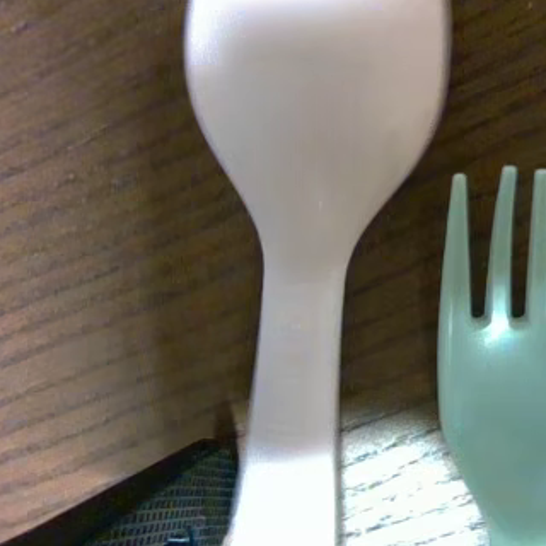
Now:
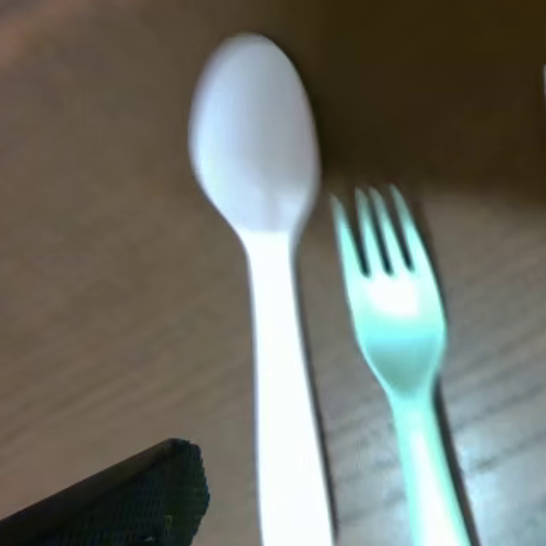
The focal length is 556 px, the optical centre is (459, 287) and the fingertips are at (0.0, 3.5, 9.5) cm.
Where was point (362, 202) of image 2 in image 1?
[509, 189]
